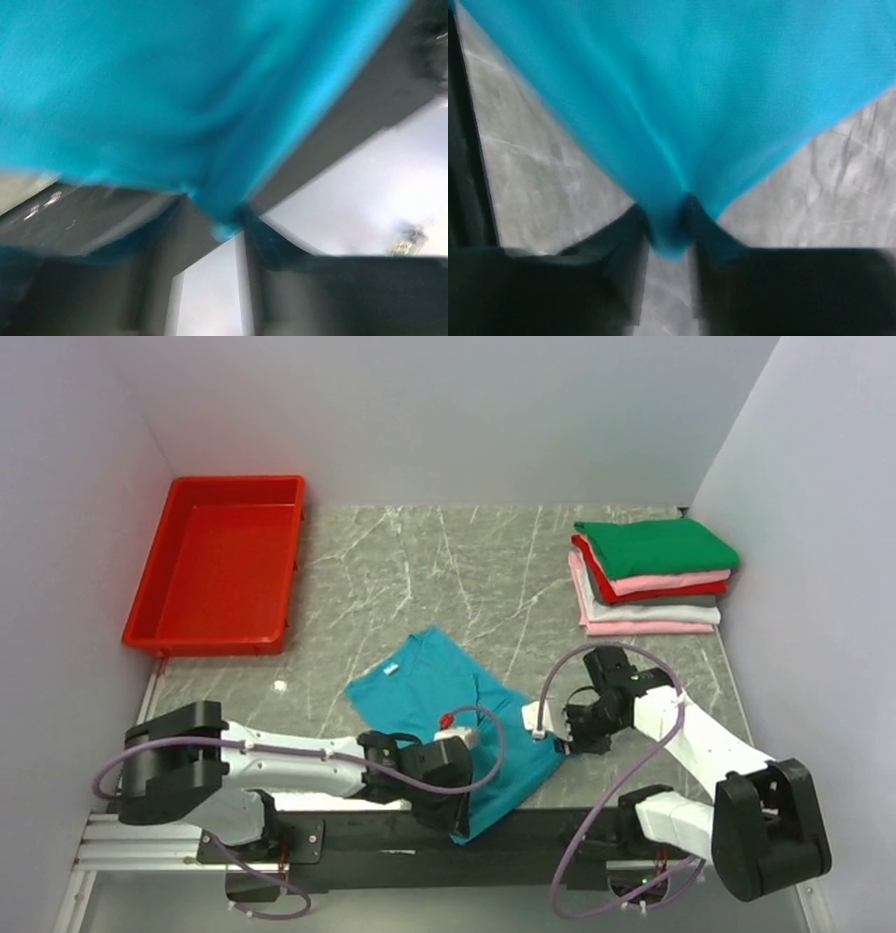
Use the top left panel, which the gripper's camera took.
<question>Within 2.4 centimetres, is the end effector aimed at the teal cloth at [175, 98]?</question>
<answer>No</answer>
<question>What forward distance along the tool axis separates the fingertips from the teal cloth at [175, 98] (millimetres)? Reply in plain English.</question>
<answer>In the gripper's forward direction, the gap from the tips to the teal cloth at [175, 98] measures 26 millimetres.</answer>
